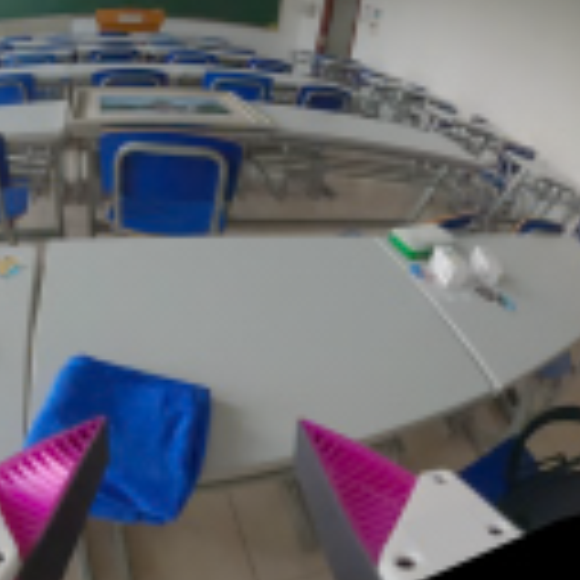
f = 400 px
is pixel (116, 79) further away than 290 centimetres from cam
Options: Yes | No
No
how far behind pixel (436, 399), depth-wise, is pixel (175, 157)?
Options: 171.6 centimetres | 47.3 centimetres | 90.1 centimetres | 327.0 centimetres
47.3 centimetres
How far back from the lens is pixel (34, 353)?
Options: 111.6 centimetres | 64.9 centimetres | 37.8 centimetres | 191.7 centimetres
37.8 centimetres
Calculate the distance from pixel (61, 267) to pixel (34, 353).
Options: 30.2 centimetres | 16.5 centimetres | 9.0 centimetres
16.5 centimetres
